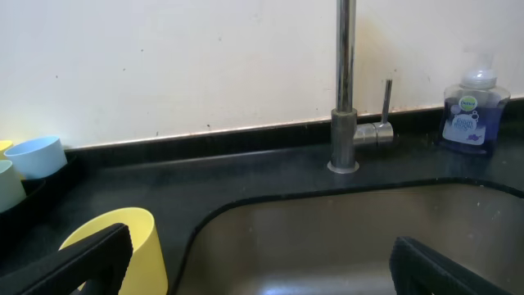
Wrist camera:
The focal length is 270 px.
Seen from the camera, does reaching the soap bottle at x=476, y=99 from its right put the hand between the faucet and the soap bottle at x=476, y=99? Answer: No.
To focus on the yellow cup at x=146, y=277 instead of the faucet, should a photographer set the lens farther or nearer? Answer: Nearer.
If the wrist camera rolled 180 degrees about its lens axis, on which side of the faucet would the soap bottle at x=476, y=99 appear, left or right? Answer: Left.
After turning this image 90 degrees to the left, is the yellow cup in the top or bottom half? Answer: Bottom.
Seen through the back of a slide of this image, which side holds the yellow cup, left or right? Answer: Right.
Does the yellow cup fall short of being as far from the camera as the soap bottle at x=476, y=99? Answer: Yes.
